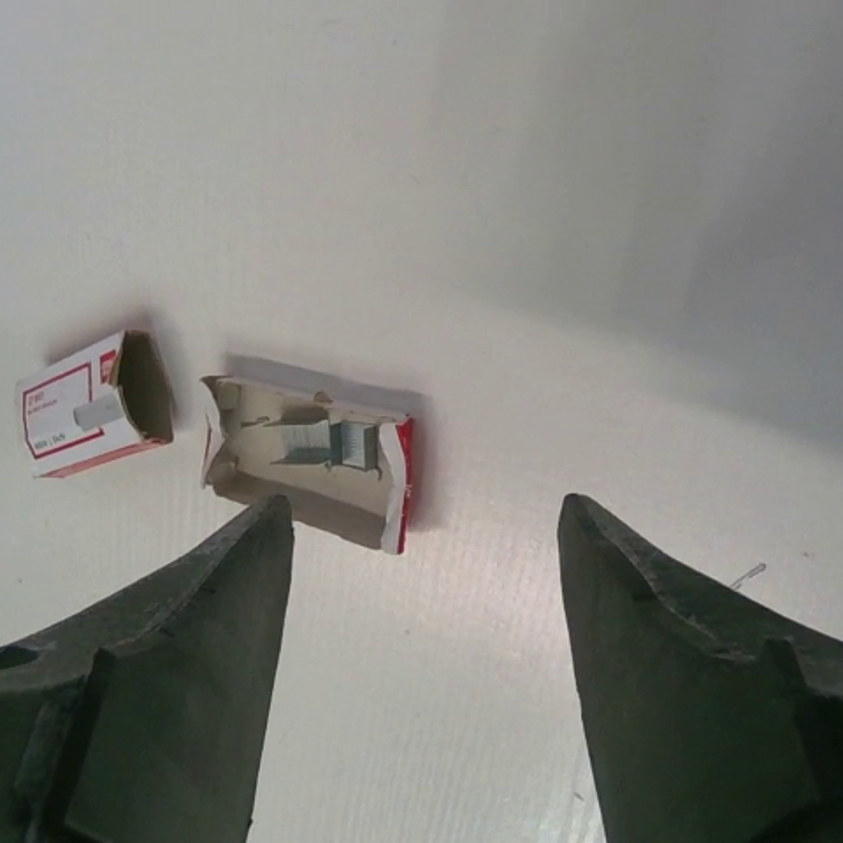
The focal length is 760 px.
Estimate the left/right move needed to align the gripper with the small red-and-white cardboard box at (99,399). I need it in cm. A rough figure will do. Return JSON. Count right as positive.
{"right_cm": -11}
Estimate how much forward motion is left before the fingertips draw level with the small red-and-white cardboard box at (99,399). I need it in cm. A rough figure will do. Return JSON.
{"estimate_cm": 8}
